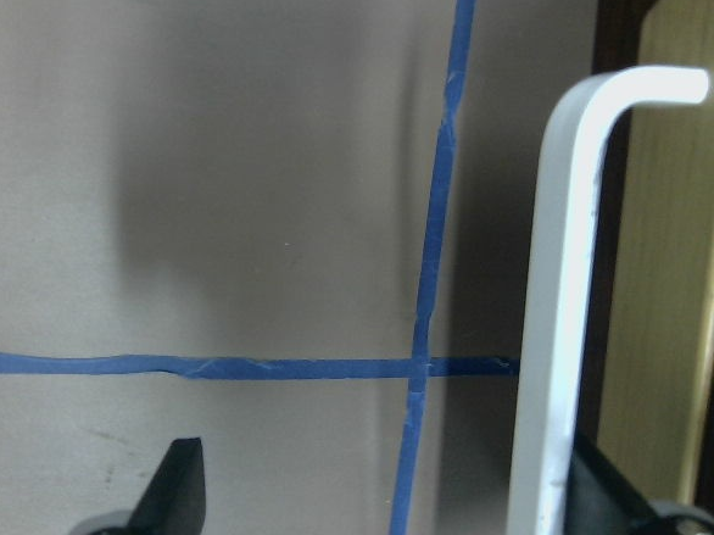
Input: In this wrist-cam shot, is the white handle at (583,120) right of the fingers?
Output: Yes.
Input: Is moving up or moving down in the wrist cam view what aims the gripper at the white handle at (583,120)?
Output: Up.
